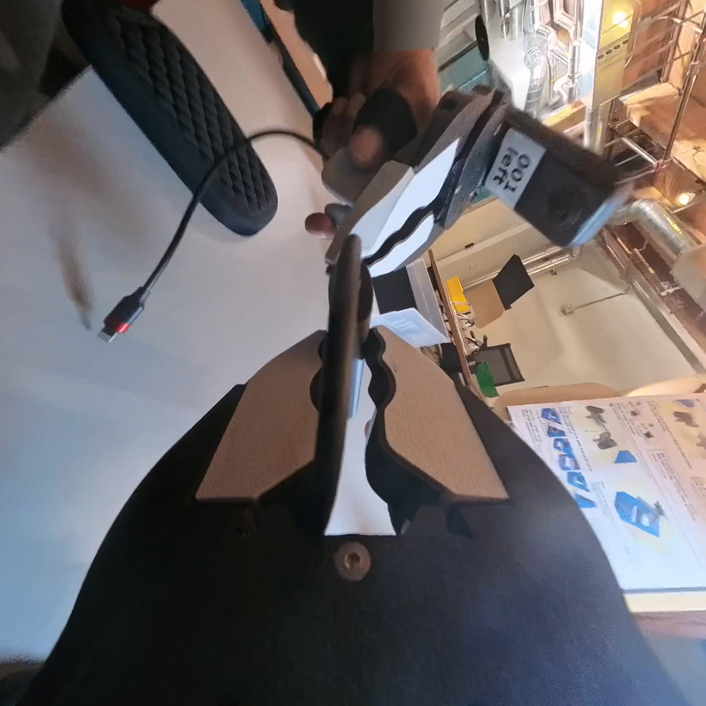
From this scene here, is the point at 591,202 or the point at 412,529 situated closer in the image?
the point at 412,529

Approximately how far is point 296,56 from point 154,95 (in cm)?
48.7

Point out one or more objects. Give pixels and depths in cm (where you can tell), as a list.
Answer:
- printed sheet (612, 478): 49.1 cm
- small red-banded plug (122, 321): 15.5 cm
- hub (357, 382)
- white table (95, 420): 14.5 cm

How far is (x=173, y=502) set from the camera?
0.06m

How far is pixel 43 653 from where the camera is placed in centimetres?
10.9

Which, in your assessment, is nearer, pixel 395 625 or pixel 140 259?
pixel 395 625

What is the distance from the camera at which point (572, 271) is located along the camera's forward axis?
15.665 feet

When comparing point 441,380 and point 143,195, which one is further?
point 143,195

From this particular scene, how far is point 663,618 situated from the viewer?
5.509ft

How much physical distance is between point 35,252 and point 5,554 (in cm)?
13.2

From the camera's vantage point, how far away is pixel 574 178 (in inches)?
6.65

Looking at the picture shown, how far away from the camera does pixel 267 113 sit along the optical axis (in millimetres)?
433

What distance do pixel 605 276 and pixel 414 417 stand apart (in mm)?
5958

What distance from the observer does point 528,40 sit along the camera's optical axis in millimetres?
4227

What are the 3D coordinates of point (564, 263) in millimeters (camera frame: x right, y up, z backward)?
(3458, 1460, -4848)

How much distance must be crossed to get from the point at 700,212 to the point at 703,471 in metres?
4.76

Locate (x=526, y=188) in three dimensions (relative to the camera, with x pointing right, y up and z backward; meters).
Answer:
(0.112, 0.107, -0.193)

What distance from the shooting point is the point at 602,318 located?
429.0 cm
